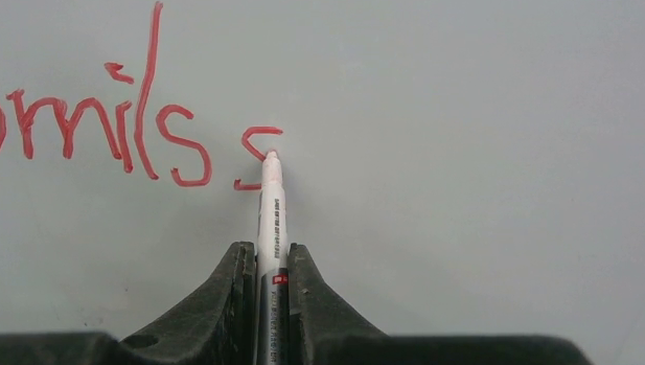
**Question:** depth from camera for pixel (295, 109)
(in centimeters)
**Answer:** 19.4 centimeters.

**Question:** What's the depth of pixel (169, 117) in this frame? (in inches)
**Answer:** 7.5 inches.

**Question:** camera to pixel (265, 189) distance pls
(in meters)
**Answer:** 0.168 meters.

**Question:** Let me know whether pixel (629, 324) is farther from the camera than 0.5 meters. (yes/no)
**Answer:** No.

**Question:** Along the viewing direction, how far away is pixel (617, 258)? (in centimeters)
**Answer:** 24.4 centimeters.

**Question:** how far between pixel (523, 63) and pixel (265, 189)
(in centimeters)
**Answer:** 12.0 centimeters.

